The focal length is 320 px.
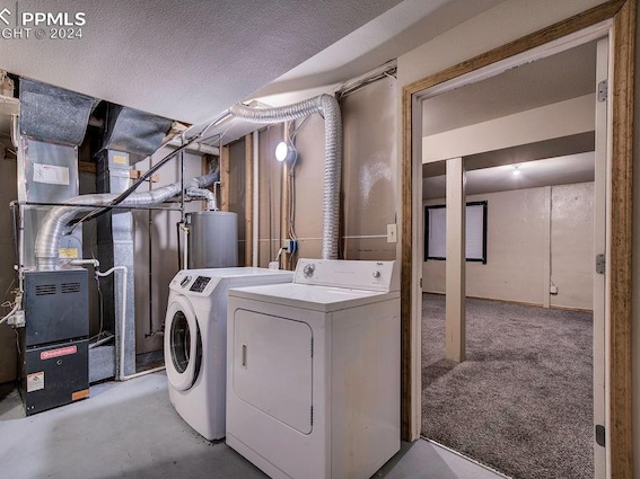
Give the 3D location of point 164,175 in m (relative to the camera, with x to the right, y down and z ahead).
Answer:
(-1.76, -0.72, 3.54)

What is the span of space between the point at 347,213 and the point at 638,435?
5.85 ft

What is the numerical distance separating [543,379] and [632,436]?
181cm

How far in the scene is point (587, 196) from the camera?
18.5ft

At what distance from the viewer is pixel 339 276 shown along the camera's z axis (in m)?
2.04

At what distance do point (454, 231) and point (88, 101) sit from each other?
3257mm

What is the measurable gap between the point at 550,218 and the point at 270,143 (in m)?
5.54

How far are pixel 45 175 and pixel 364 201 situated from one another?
8.21 ft

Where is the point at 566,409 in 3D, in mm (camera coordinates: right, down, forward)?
(1729, 1203, 2356)

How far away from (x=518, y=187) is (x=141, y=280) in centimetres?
648

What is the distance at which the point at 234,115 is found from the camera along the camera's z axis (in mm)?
2603

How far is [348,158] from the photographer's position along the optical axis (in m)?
2.40

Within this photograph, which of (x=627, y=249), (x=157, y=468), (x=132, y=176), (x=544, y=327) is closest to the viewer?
(x=627, y=249)

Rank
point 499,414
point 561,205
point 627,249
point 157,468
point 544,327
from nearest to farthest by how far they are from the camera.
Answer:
point 627,249 < point 157,468 < point 499,414 < point 544,327 < point 561,205

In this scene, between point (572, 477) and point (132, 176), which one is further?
point (132, 176)

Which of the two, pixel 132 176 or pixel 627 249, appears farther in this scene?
pixel 132 176

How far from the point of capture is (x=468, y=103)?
2696mm

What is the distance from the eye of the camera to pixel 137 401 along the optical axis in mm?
2353

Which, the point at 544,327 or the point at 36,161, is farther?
the point at 544,327

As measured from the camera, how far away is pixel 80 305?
2.32m

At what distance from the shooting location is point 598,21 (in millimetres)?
1361

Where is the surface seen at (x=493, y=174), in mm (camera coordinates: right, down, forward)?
(2695, -1020, 5154)

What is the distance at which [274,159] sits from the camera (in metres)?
3.04
